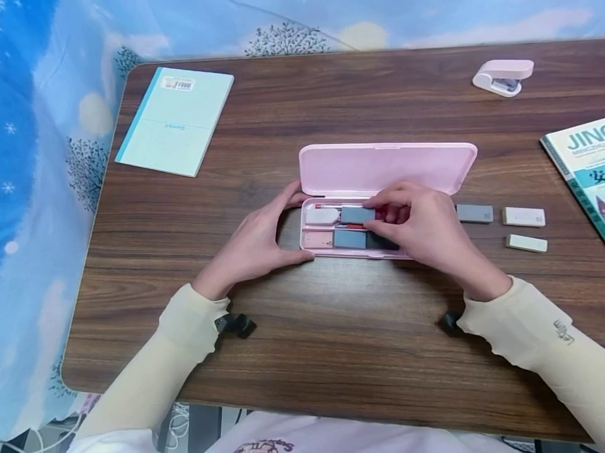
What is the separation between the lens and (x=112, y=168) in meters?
0.491

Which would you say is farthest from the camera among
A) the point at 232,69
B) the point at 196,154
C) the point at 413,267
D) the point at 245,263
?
the point at 232,69

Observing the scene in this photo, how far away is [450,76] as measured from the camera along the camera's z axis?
507 mm

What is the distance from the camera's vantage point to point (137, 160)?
1.599 feet

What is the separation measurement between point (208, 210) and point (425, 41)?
451 millimetres

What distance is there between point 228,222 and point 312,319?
0.193 metres

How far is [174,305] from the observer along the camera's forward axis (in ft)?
1.135

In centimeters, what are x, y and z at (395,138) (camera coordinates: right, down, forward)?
(13.9, -14.8, 48.7)

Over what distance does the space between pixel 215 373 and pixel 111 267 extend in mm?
227

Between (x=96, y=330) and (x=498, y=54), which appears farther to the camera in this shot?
(x=498, y=54)

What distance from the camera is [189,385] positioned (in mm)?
406

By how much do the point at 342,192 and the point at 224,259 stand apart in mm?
189

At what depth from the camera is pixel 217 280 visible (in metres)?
0.350

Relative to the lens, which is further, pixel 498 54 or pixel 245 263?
pixel 498 54

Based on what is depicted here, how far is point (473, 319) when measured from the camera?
0.345 metres

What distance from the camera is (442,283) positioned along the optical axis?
0.424 meters

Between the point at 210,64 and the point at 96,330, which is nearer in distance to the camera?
the point at 96,330

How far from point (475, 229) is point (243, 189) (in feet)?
1.089

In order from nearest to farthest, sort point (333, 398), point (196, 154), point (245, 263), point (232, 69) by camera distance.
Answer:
point (245, 263) < point (333, 398) < point (196, 154) < point (232, 69)

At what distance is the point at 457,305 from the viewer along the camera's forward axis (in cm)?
41.2

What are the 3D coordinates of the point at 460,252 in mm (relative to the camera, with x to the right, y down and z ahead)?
(162, 30, 339)

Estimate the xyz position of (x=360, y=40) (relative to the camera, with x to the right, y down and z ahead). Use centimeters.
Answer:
(9.2, -33.1, 51.6)

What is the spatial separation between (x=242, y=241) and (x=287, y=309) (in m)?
0.131
